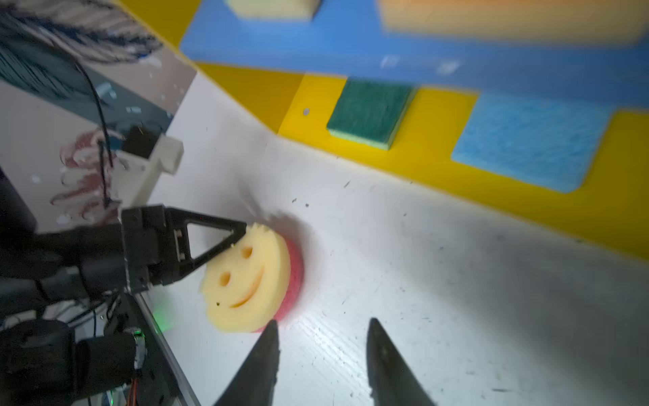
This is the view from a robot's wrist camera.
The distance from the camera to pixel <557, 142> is 6.0 inches.
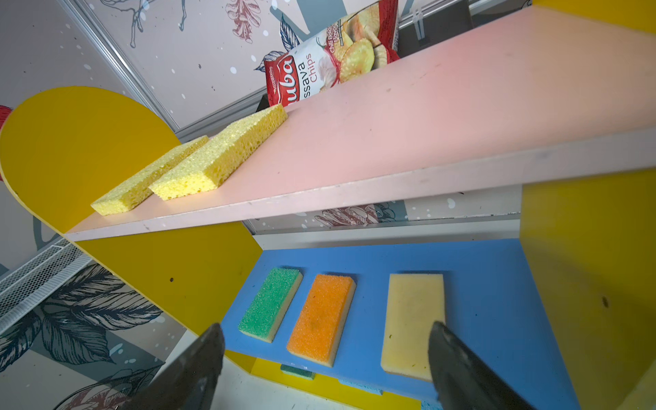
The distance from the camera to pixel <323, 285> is 14.8 inches.
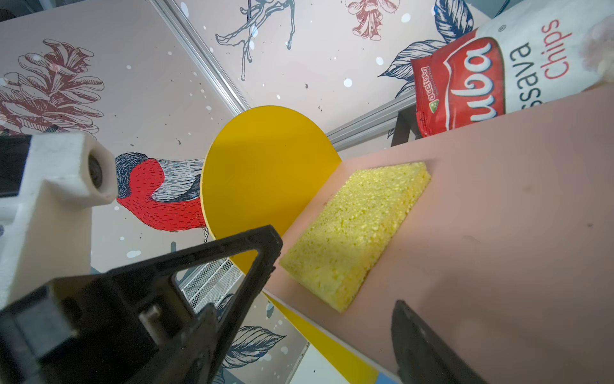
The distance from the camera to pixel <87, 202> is 4.4 inches.
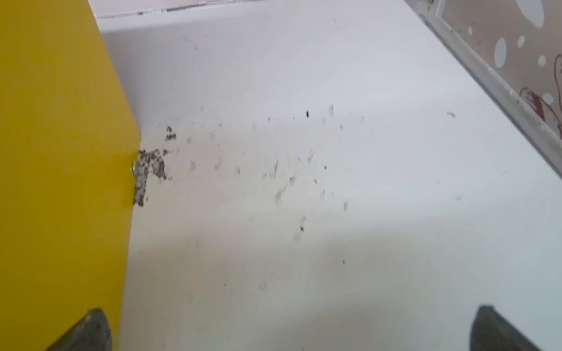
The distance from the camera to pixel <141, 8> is 16.9 inches.
